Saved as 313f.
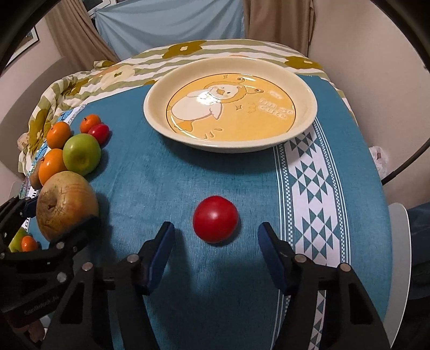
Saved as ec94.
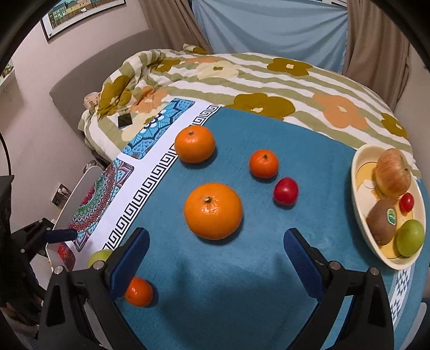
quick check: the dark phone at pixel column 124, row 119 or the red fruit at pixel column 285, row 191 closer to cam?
The red fruit

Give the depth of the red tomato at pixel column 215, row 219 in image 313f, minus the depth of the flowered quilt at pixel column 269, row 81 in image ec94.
-58.1 cm

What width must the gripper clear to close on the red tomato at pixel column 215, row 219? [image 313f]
3.1 cm

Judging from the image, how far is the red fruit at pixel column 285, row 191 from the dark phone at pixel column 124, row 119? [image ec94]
83.4 cm

